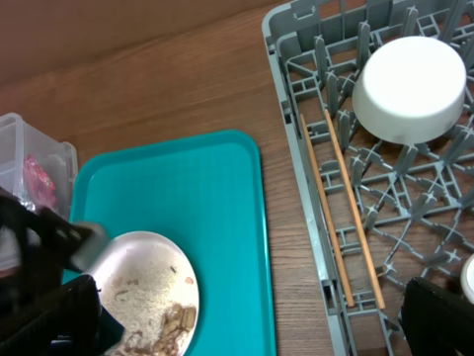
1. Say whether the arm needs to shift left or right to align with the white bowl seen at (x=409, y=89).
Right.
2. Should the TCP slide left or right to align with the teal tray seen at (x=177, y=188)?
Left.
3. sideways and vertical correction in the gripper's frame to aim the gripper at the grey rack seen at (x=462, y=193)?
23.6 centimeters to the right, then 9.3 centimeters down.
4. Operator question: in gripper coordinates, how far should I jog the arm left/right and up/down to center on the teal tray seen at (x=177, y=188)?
10.9 centimeters to the left, then 14.0 centimeters down.
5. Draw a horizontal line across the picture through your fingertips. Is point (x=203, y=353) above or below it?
Below.
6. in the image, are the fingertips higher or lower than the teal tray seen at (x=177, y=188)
Lower.
